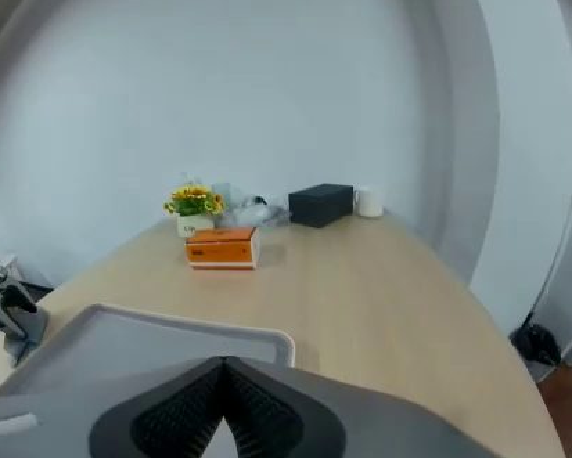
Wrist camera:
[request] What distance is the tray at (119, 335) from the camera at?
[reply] 22.8 centimetres
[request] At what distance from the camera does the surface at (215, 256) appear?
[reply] 43.4 centimetres
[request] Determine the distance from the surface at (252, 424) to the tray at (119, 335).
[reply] 29.8 centimetres
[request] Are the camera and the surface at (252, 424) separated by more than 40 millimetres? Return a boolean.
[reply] true
